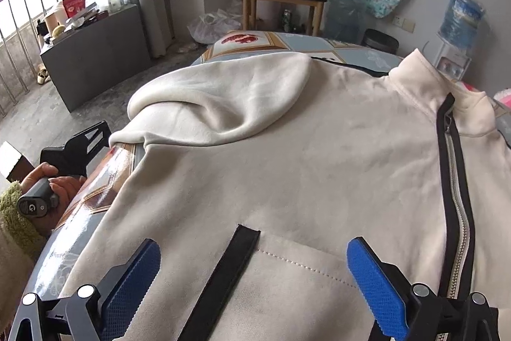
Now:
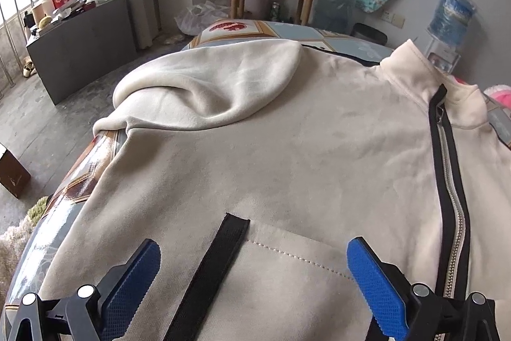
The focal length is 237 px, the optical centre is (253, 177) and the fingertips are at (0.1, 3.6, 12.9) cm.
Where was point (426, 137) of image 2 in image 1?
[433, 147]
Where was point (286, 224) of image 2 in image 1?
[294, 235]
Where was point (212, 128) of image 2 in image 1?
[225, 143]
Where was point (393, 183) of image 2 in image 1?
[399, 194]
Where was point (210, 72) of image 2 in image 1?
[223, 87]
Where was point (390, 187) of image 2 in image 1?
[395, 198]
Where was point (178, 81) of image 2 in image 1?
[192, 97]
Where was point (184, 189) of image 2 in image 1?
[199, 201]
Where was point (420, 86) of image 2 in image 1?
[428, 95]
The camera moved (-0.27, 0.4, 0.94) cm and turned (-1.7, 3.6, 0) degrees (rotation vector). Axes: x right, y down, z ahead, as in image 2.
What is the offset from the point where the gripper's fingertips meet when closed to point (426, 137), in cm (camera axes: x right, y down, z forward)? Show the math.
Same point in image 1: (433, 147)
Lens distortion: too large to triangulate
Depth ≈ 18.4 cm
Right of the camera ≈ 17.1 cm
Down from the camera ≈ -3.9 cm
From the fingertips = (right, down, depth) - fingertips = (17.1, -3.9, 18.4) - (0.1, 3.6, 12.9) = (17.0, -7.5, 5.5) cm
Between the fingers? no
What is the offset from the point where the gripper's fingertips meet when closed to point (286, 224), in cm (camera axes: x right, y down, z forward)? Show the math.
Same point in image 1: (294, 235)
Lens distortion: small
Without the rotation = (294, 235) rotated by (1.7, -3.6, 0) degrees = (279, 227)
Shift in x = 279 - 286 = -7 px, too small to triangulate
Depth ≈ 13.1 cm
Right of the camera = (x - centre x) · depth / focal length = (286 - 253) · 13.1 / 237 = 1.8 cm
Down from the camera = (y - centre y) · depth / focal length = (224 - 177) · 13.1 / 237 = 2.6 cm
From the fingertips = (right, down, depth) - fingertips = (1.8, 2.6, 13.1) - (0.1, 3.6, 12.9) = (1.7, -1.0, 0.2) cm
Between the fingers? yes
